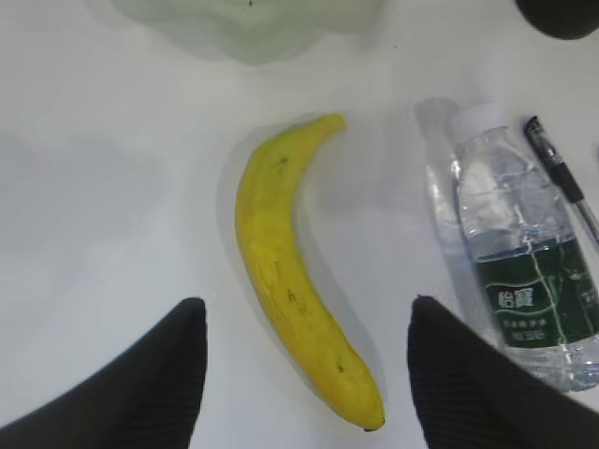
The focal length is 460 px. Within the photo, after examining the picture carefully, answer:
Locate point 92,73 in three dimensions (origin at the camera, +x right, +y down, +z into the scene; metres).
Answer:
(-0.130, -0.086, 0.292)

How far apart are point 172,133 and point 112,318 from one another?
11.9 centimetres

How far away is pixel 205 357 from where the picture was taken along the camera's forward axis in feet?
0.386

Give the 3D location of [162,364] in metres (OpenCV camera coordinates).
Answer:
(-0.026, 0.029, 0.087)

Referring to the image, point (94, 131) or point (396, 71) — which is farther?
point (396, 71)

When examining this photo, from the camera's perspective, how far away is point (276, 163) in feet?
0.890

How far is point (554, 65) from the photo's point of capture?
34.8cm

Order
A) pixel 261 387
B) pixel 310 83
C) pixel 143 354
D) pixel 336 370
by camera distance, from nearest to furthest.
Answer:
pixel 143 354, pixel 336 370, pixel 261 387, pixel 310 83

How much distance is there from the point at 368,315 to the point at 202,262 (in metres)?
0.111

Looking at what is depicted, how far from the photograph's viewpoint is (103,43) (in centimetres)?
29.6

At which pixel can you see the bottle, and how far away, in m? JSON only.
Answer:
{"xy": [524, 271], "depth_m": 0.266}

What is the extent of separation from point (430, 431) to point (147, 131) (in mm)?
247

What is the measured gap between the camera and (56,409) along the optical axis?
7.1 centimetres

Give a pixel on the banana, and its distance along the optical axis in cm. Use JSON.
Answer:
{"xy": [291, 282], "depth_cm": 25.9}

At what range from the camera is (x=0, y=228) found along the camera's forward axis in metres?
0.271

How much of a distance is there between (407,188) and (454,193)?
34mm

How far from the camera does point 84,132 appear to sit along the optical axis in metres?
0.286

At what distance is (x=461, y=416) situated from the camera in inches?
3.42

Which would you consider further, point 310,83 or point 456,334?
point 310,83
